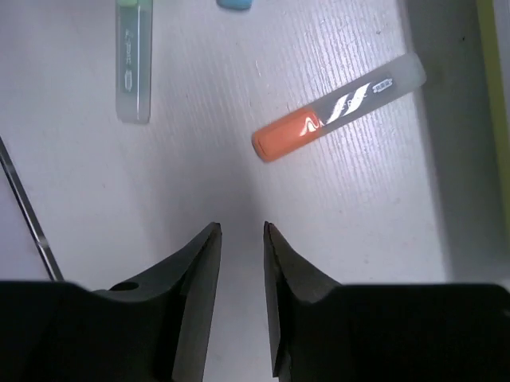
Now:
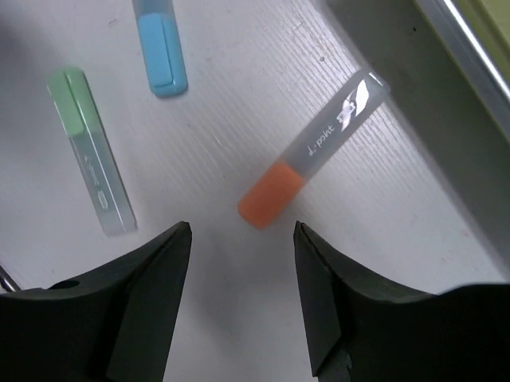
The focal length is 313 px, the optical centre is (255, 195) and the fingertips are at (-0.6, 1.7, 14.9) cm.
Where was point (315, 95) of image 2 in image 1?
[360, 62]
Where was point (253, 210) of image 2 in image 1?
[265, 143]
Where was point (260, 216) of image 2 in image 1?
[270, 151]
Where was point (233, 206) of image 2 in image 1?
[247, 134]
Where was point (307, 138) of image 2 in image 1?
[341, 96]
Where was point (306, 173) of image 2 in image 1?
[328, 126]
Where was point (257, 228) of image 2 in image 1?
[263, 160]
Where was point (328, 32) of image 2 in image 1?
[393, 9]
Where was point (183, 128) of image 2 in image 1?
[230, 44]
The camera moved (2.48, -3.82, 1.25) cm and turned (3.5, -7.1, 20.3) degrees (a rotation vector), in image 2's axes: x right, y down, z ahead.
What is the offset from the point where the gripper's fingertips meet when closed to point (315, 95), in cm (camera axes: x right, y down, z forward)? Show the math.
Match in image 1: (360, 62)
Lens distortion: small
Corrected for the turn = (360, 62) rotated by (-3.5, 7.1, -20.3) degrees = (350, 44)
Parallax in y = 44 − 95 = -51 px
Pixels from centre = 44 − 195 = -151 px
Depth = (focal length × move down − pixels from centre × move ahead) / parallax = (313 × (-3.82) − (-151) × 1.25) / (-51) = (-1195.66 − (-188.75)) / (-51) = -1006.91 / (-51) = 19.7 cm
Right of the camera = (x − centre x) × depth / focal length = (315 − 255) × 19.7 / 313 = 3.8 cm
Down from the camera = (y − centre y) × depth / focal length = (95 − 195) × 19.7 / 313 = -6.3 cm
Offset = (right, down, depth) − fingertips = (3.8, -6.3, 19.7) − (-0.6, 1.7, 14.9) = (4.4, -8.0, 4.8) cm
Between the fingers? no
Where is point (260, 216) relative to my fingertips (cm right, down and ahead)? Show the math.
Match in image 1: (270, 151)
Lens distortion: small
Corrected for the turn = (270, 151) rotated by (-3.5, 7.1, -20.3) degrees = (295, 160)
Parallax in y = 160 − 216 = -56 px
Pixels from centre = 160 − 195 = -35 px
Depth = (focal length × move down − pixels from centre × move ahead) / parallax = (313 × (-3.82) − (-35) × 1.25) / (-56) = (-1195.66 − (-43.75)) / (-56) = -1151.91 / (-56) = 20.6 cm
Right of the camera = (x − centre x) × depth / focal length = (260 − 255) × 20.6 / 313 = 0.3 cm
Down from the camera = (y − centre y) × depth / focal length = (216 − 195) × 20.6 / 313 = 1.4 cm
Offset = (right, down, depth) − fingertips = (0.3, 1.4, 20.6) − (-0.6, 1.7, 14.9) = (0.9, -0.3, 5.7) cm
Between the fingers? no
